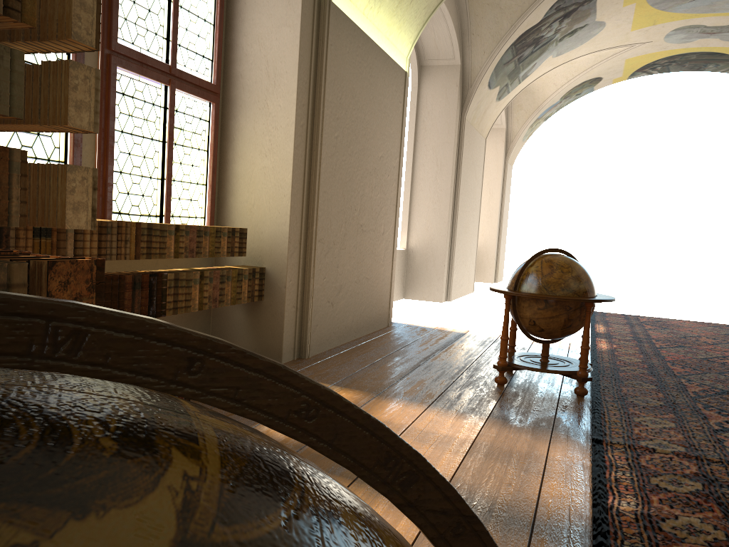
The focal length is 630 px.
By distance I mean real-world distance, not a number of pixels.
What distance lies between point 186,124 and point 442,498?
636 cm

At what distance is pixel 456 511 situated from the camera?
1.61 feet

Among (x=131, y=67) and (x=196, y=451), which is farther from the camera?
(x=131, y=67)

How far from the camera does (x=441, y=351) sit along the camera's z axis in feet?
26.9

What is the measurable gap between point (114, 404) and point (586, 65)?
21.0 m

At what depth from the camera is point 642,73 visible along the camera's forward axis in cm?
2114

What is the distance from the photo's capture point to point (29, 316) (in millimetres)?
349

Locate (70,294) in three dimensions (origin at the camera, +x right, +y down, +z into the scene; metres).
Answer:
(-1.24, 0.04, 2.66)

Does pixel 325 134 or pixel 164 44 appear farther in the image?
pixel 325 134

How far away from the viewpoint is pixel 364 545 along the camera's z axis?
363 mm

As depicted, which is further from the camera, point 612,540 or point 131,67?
point 131,67

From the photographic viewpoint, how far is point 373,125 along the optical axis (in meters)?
8.60

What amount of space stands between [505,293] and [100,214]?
3840mm

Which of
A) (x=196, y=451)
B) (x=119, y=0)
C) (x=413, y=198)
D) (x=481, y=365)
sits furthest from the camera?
(x=413, y=198)

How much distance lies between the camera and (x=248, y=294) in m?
6.54

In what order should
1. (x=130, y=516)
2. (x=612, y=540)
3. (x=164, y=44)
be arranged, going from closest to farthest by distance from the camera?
(x=130, y=516)
(x=612, y=540)
(x=164, y=44)

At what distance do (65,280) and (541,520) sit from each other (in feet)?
8.73

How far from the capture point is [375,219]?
29.7 ft

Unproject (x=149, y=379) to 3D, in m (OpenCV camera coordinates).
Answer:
(-0.13, 0.06, 0.38)

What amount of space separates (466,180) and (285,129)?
30.0 feet

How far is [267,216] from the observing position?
6.77m

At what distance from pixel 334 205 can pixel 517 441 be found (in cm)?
386

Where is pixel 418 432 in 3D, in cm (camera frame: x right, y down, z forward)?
(41, 111, 479)
